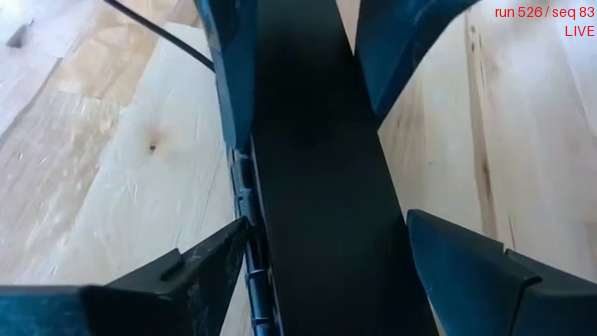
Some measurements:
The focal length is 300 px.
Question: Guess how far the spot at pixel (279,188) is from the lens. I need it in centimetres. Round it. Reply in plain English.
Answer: 10 cm.

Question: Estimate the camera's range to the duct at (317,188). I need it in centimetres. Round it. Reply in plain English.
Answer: About 10 cm from the camera.

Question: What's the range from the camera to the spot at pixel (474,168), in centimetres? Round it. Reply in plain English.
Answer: That's 18 cm.

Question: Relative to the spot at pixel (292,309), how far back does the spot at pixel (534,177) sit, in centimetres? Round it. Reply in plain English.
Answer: Around 10 cm deeper.

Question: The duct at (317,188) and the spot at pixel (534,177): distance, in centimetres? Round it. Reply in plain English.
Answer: 17 cm or so.

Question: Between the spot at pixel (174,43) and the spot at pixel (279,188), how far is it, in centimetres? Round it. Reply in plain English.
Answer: They're about 13 cm apart.

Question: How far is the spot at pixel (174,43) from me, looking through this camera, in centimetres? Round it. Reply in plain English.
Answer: Roughly 17 cm from the viewpoint.

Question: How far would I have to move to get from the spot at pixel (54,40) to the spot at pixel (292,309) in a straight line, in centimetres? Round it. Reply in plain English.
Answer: Roughly 18 cm.

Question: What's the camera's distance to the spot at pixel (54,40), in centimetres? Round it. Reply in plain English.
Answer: 16 cm.

